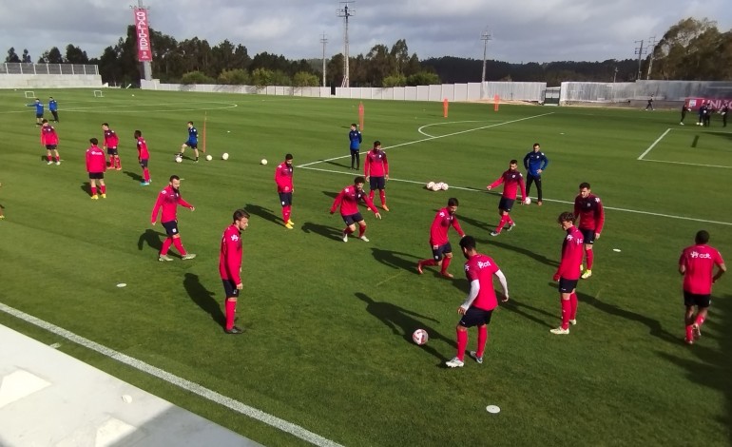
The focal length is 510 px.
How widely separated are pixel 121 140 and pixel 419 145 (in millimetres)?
19020

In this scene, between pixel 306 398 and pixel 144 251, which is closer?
pixel 306 398

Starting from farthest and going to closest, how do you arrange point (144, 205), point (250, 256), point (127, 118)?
point (127, 118), point (144, 205), point (250, 256)

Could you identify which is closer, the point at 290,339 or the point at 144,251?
the point at 290,339

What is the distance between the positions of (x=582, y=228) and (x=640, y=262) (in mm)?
2309

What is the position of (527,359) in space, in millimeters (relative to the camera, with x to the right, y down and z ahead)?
(2671, 2262, 8398)

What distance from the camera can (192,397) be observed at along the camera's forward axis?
285 inches

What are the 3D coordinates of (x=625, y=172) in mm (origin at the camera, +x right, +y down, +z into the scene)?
(12872, -2527, 25172)

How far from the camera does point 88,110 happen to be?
4978cm

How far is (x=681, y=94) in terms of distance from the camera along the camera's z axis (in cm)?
7488

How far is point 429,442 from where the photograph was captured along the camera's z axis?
647 cm

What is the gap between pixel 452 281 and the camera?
38.2 ft

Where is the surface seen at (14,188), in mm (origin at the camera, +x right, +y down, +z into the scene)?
(-13694, -1353, 19750)

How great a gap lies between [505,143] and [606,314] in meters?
25.9

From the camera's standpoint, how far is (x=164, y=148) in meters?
29.7

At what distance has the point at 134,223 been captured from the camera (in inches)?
614

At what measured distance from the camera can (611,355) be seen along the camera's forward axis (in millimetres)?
8641

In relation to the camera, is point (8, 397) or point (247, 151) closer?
point (8, 397)

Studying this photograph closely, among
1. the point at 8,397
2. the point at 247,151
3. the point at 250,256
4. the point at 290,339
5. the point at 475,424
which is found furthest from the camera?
the point at 247,151

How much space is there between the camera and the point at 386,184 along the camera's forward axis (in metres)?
21.6

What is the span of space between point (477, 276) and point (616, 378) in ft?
9.18

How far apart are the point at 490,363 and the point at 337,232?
7.62 m

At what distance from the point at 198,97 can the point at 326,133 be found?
49.7 meters
